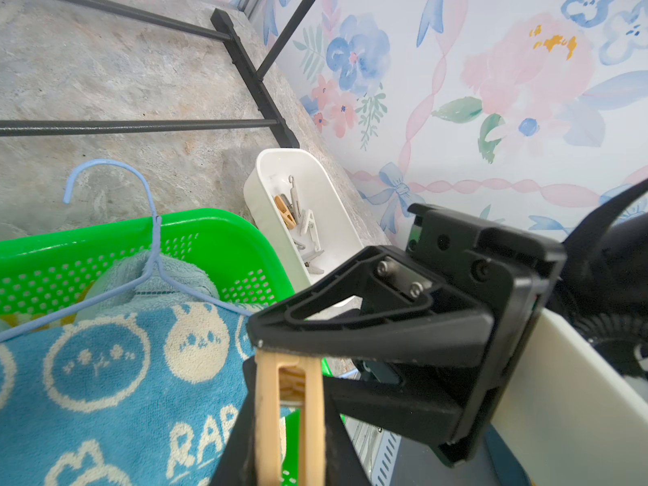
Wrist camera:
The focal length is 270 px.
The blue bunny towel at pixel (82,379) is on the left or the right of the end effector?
left
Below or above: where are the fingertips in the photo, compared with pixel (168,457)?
above
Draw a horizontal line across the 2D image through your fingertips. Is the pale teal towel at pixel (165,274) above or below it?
above
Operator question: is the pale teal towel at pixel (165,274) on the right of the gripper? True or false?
false
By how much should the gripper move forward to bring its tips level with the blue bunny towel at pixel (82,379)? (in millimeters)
~39 mm
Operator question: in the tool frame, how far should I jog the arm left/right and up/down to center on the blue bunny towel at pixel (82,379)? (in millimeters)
116 mm to the left, then 39 mm down
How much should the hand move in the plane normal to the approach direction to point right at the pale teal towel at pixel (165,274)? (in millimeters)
99 mm to the left, then 22 mm down
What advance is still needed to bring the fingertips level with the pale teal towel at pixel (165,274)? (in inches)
~4 in
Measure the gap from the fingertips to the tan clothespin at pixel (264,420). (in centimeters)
~3 cm
